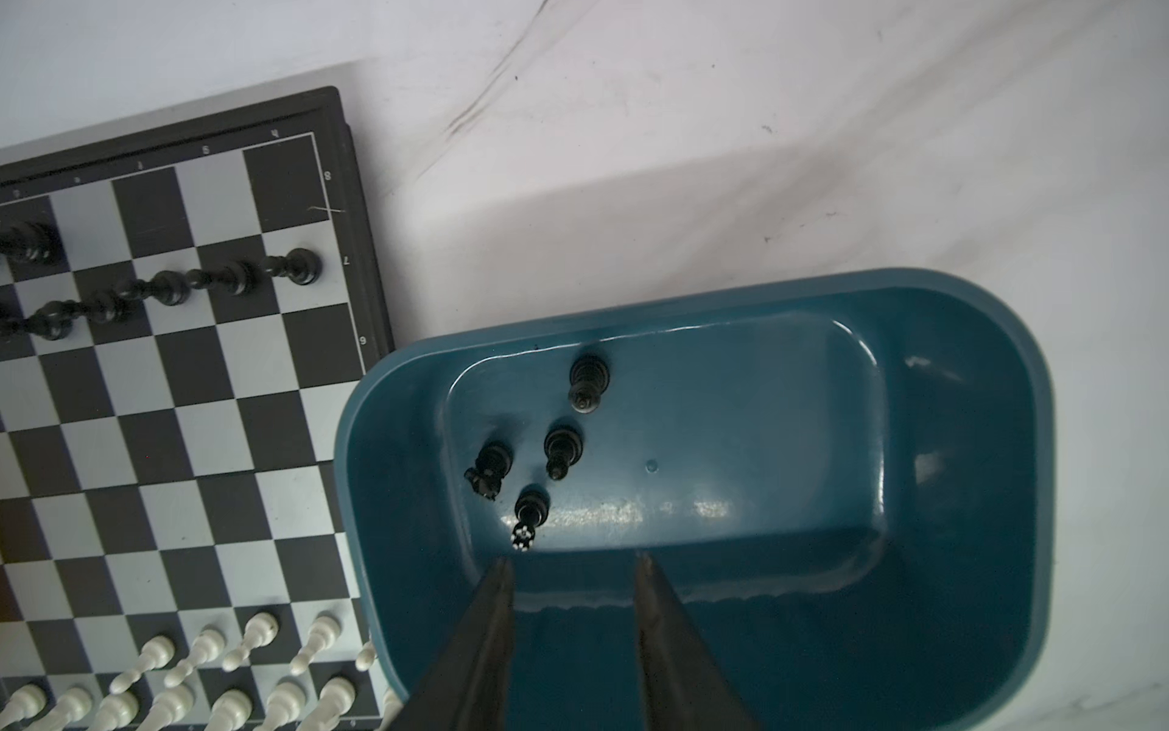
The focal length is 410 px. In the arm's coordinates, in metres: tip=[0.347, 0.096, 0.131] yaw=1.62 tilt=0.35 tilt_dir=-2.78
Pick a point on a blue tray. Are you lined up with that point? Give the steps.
Blue tray: pixel (961, 455)
Spot straight below the gripper: (589, 419)
Error right in the picture ≈ 0.143 m
Error up in the picture ≈ 0.002 m
Picture right, in the arm's axes = (cos(yaw), sin(yaw)) = (cos(1.62), sin(1.62)) = (-0.049, 0.999)
Picture up, in the arm's axes = (-sin(yaw), cos(yaw)) = (-0.999, -0.049)
Move = error right * picture right + error up * picture up = 0.143 * (-0.049, 0.999) + 0.002 * (-0.999, -0.049) = (-0.009, 0.143) m
Goal = tip + move = (0.347, 0.096) + (-0.009, 0.143) = (0.338, 0.239) m
Distance to move = sqrt((-0.009)^2 + 0.143^2) = 0.143 m
Lined up (within 0.02 m)? 0.143 >= 0.02, so no
